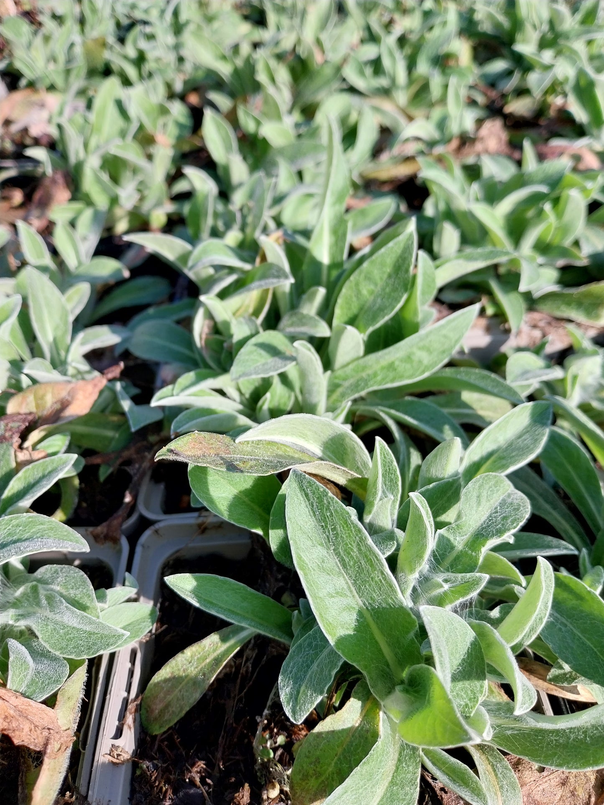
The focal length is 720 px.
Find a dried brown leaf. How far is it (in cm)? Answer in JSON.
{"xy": [61, 397], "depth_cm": 32.9}
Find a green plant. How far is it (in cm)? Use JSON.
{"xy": [295, 320], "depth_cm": 32.9}
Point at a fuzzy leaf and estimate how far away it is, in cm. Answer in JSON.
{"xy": [350, 584], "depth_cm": 23.5}
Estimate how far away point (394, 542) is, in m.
0.247
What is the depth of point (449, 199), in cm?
41.0
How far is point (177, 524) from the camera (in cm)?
33.1
